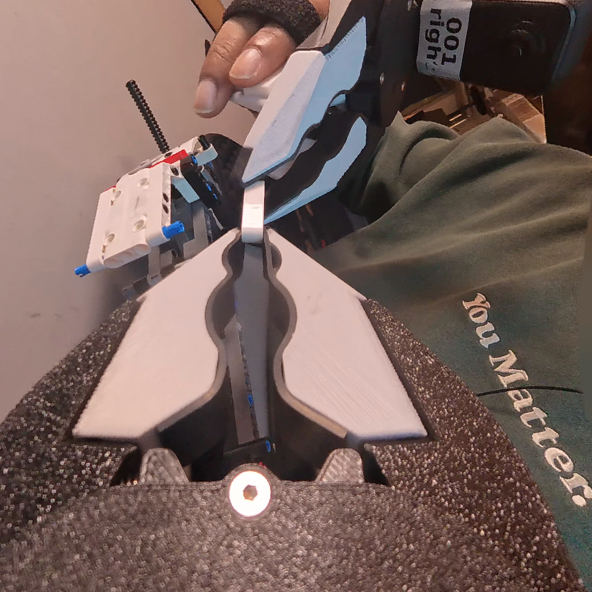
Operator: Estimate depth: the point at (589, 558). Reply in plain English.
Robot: The distance between the lens and the point at (589, 558) is 0.216 m.
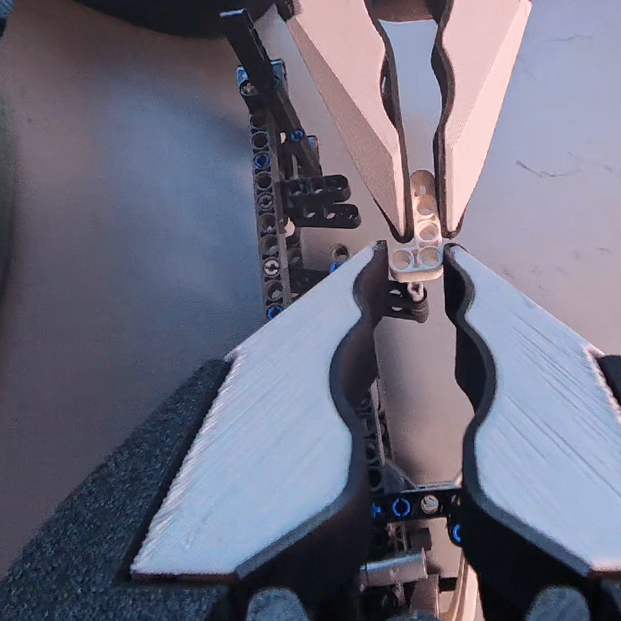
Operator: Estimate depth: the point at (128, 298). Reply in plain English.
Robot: The distance between the lens and the point at (128, 298) is 0.253 m.
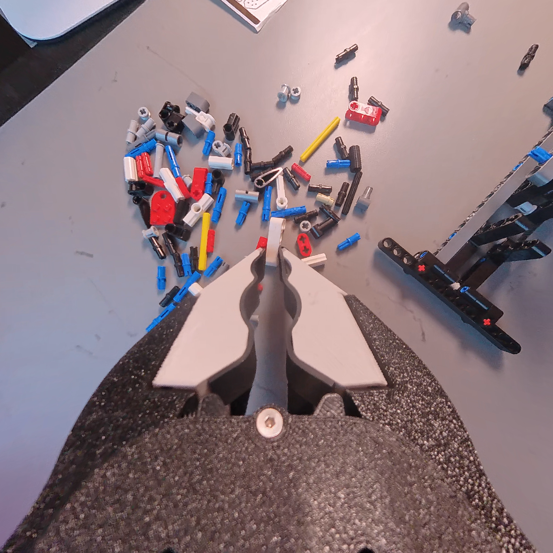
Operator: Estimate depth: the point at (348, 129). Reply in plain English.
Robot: The distance between the lens and the point at (348, 129) is 0.165 m.
